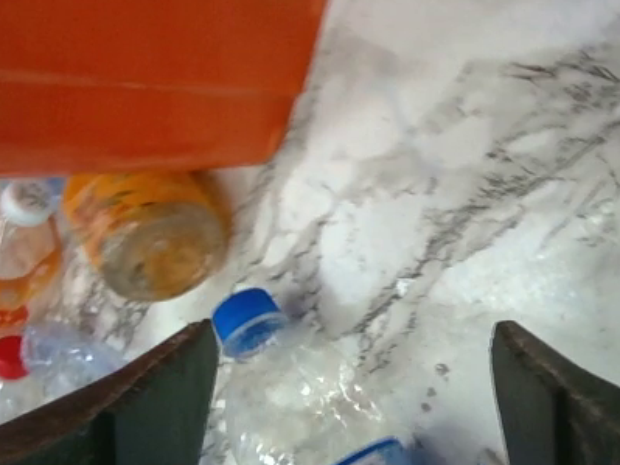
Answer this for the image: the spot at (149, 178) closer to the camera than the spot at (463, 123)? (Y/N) N
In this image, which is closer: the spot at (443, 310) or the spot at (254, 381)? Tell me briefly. The spot at (443, 310), it seems.
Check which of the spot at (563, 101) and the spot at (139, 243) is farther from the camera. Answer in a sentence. The spot at (139, 243) lies farther out.
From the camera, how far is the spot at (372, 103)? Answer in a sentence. Its depth is about 10.1 in.
